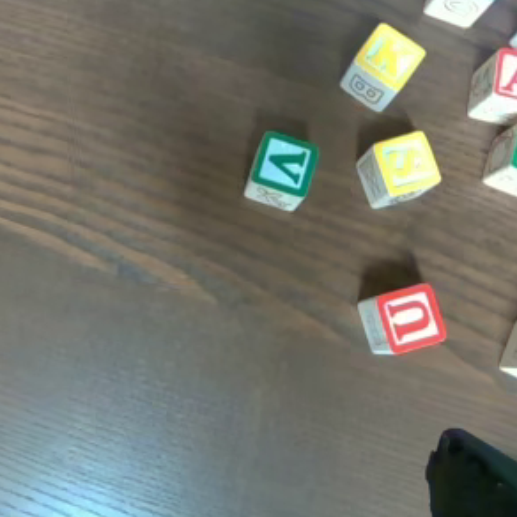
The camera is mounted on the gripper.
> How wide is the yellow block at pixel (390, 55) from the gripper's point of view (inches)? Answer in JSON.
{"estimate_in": 1.1}
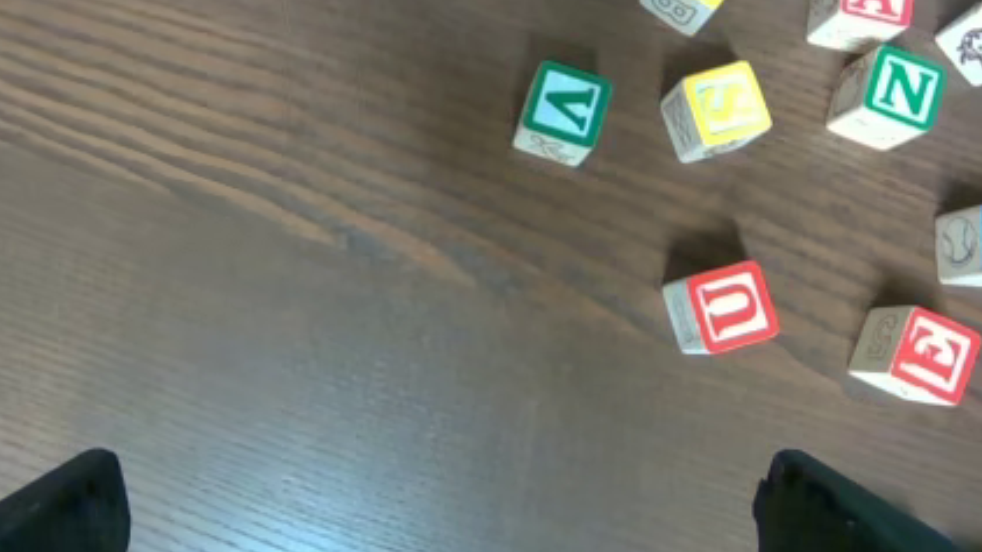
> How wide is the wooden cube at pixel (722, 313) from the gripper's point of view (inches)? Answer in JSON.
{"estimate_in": 1.5}
